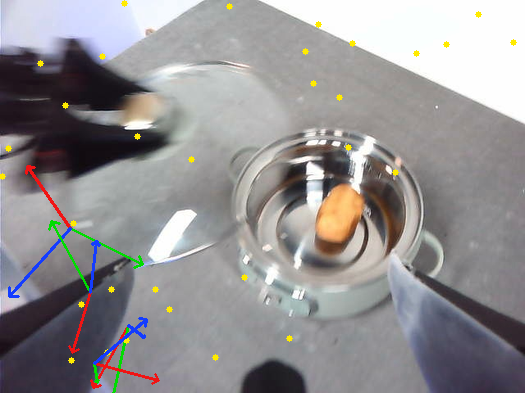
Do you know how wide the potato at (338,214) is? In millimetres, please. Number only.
55

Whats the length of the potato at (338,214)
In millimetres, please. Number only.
83

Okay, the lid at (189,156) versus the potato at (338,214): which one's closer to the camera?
potato

